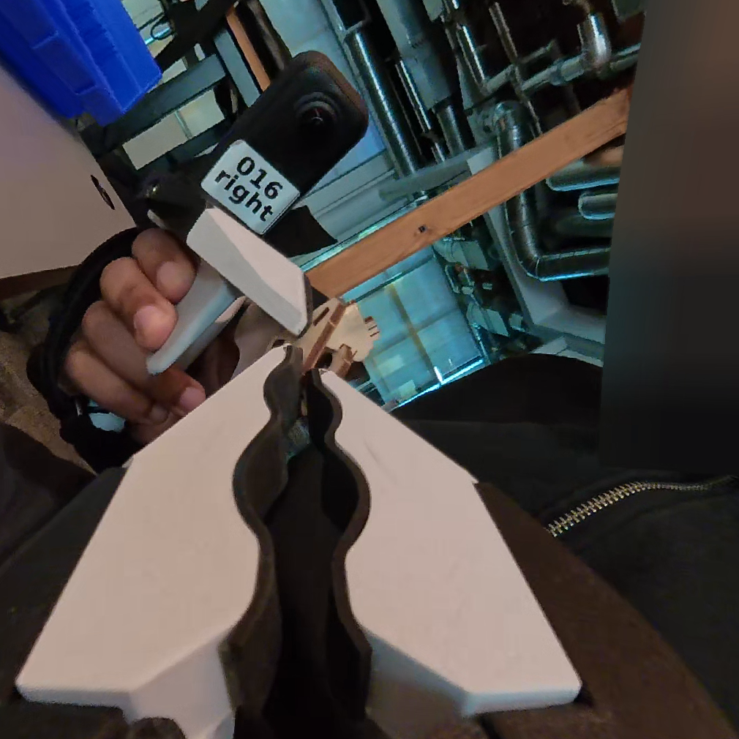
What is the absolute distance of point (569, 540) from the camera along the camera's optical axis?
0.228 m

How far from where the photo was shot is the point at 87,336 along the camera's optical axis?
237 mm

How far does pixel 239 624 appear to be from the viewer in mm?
67

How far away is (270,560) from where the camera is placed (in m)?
0.077

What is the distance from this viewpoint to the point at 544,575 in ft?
0.258

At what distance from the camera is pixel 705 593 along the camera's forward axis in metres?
0.200

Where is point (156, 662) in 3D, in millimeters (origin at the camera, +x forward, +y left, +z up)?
(62, 24, -34)

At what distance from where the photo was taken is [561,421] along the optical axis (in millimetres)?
310

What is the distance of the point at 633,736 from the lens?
0.060 meters

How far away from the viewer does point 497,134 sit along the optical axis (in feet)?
13.800

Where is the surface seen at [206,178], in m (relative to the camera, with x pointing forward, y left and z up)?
(0.286, 0.079, 0.089)
